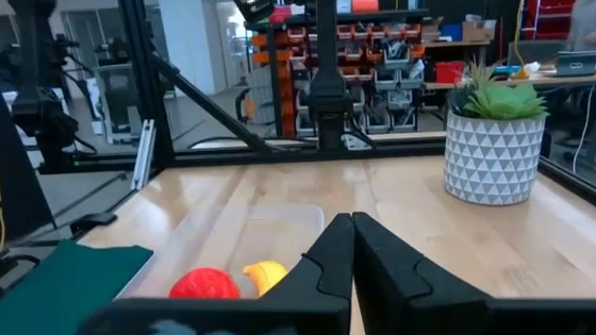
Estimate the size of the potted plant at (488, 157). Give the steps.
Real span ≈ 17.0 cm
Edge pixels: (481, 204), (501, 84)
Apparent span = √((501 - 481)² + (204 - 84)²) = 122 px
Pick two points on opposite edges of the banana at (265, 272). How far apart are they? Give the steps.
Real span ≈ 2.9 cm
Edge pixels: (253, 281), (278, 264)
Apparent span = √((278 - 253)² + (281 - 264)²) = 30 px
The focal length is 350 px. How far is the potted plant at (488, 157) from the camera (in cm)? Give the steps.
Depth = focal length × real span / apparent span = 350 × 17.0 / 122 = 48.8 cm
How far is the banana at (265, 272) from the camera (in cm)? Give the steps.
Depth = focal length × real span / apparent span = 350 × 2.9 / 30 = 33.8 cm
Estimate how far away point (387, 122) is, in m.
2.227
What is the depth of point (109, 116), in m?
3.031
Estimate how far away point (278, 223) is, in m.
0.483
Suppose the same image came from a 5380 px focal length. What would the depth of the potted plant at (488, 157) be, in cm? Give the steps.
Depth = focal length × real span / apparent span = 5380 × 17.0 / 122 = 749.7 cm
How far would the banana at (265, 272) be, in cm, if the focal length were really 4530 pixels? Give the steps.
Depth = focal length × real span / apparent span = 4530 × 2.9 / 30 = 437.9 cm
